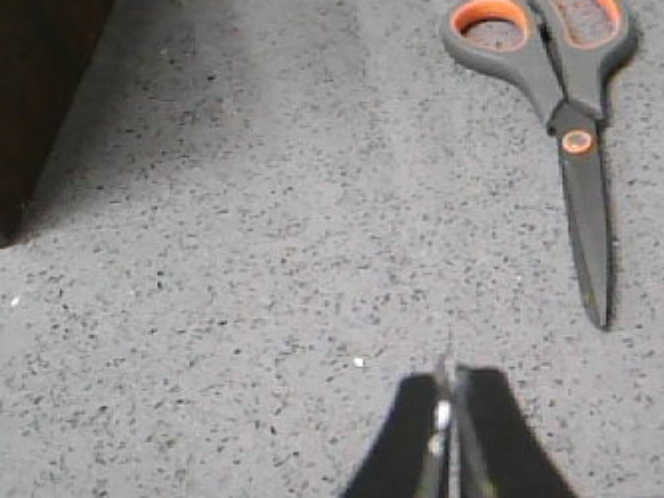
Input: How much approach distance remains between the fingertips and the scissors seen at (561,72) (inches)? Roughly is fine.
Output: Projected onto the approach axis, the distance from the fingertips to the scissors seen at (561,72) comes to 11 in.
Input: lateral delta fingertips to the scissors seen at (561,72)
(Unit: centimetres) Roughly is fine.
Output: The lateral move that lines the hand up with the scissors seen at (561,72) is 5 cm to the right.
